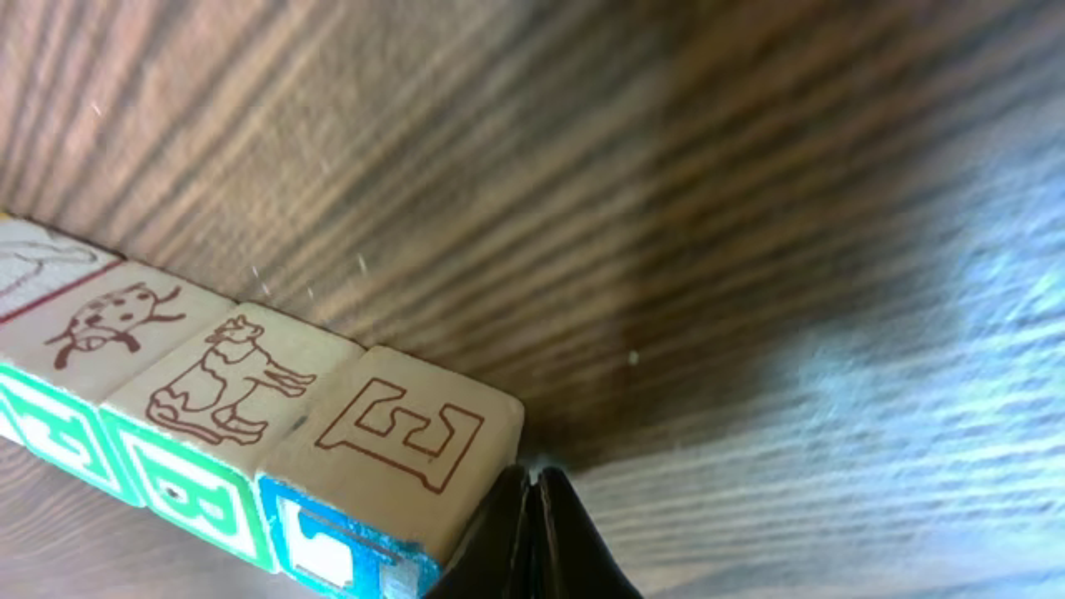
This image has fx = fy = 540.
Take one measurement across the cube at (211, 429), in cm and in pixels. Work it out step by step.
Physical size ≈ 4.3 cm
Edges: (175, 522), (261, 307)
Size in pixels = √((261 - 175)² + (522 - 307)²) = 232 px
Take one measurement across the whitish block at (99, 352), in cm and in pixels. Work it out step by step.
Physical size ≈ 4.2 cm
Edges: (51, 459), (139, 265)
Size in pixels = √((139 - 51)² + (459 - 265)²) = 213 px
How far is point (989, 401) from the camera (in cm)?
6.3
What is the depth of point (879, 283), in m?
0.061
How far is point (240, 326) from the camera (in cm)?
10.0
